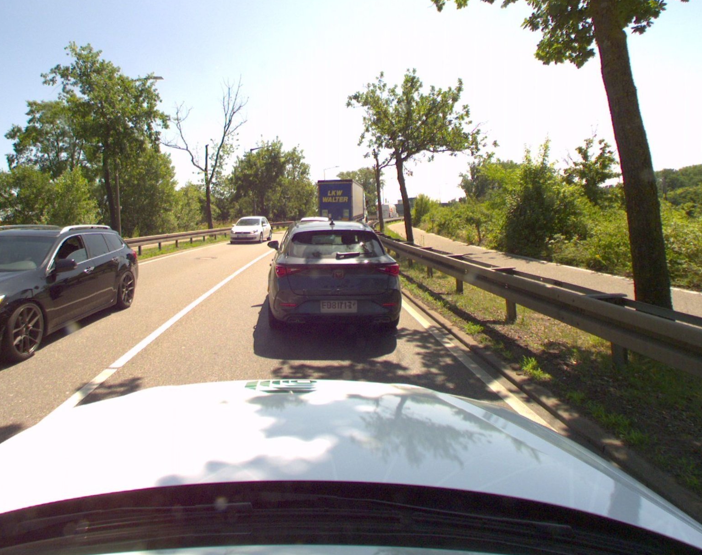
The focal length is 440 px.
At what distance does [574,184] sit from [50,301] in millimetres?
19849

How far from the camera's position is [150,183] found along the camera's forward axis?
86.8ft

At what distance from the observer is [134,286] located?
7356mm

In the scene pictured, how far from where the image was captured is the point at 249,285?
9542 mm

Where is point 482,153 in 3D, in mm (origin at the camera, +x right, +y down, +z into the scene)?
(4555, -4415, 16433)

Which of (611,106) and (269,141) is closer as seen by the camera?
(611,106)

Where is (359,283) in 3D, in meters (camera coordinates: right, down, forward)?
(0.05, 0.06, 5.23)

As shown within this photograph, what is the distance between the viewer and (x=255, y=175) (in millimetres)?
37065

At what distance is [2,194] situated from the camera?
2532 cm

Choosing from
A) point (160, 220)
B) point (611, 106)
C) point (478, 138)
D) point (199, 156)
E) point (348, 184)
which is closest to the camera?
point (611, 106)

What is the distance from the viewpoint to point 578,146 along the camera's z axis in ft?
62.2

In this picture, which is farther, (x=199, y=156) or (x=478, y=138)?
(x=199, y=156)

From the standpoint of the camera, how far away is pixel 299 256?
17.2 feet

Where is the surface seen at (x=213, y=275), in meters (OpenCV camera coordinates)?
(-3.60, -0.04, 11.16)

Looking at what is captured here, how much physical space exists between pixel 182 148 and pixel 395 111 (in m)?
15.6

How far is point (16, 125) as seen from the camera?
3398 cm

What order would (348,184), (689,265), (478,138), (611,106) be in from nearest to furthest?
(611,106)
(689,265)
(478,138)
(348,184)

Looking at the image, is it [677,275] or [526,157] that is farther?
[526,157]

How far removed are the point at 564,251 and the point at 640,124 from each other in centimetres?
786

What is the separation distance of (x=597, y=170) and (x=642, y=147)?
47.7 feet

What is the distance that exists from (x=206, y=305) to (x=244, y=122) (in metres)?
21.4

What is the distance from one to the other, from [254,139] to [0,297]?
3661cm

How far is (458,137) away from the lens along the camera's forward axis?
1589 centimetres
